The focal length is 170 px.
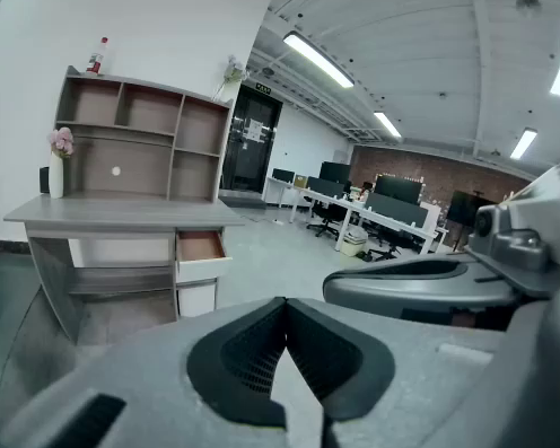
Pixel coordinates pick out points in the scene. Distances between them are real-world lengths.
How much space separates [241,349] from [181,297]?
3.211 feet

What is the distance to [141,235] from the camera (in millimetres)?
549

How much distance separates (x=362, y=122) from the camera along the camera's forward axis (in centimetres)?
373.3

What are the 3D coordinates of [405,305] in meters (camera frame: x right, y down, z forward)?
(0.058, 0.039, 0.064)

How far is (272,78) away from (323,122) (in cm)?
217.2

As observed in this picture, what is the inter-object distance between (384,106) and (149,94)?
156.88 inches

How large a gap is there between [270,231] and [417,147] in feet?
15.604

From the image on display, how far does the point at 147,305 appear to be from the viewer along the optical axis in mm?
882

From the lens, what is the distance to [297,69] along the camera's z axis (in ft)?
7.405

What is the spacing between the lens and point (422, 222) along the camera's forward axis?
1.627 meters

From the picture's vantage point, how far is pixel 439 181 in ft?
11.137

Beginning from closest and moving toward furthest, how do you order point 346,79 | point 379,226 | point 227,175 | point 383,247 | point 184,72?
point 184,72
point 346,79
point 379,226
point 383,247
point 227,175

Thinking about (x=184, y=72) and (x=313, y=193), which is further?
(x=313, y=193)

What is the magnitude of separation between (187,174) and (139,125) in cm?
38.6

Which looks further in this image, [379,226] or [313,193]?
[313,193]

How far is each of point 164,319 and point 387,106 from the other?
4.581 metres

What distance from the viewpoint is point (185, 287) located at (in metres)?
0.760

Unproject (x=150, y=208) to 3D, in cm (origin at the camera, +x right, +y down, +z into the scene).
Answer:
(-57.1, -6.3, 65.1)

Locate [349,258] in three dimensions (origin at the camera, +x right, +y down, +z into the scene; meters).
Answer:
(1.042, 0.537, 2.435)

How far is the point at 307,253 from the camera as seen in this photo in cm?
232.1

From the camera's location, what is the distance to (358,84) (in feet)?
7.610

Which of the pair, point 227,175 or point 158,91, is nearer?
point 158,91

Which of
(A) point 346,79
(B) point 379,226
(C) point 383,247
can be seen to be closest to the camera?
(A) point 346,79
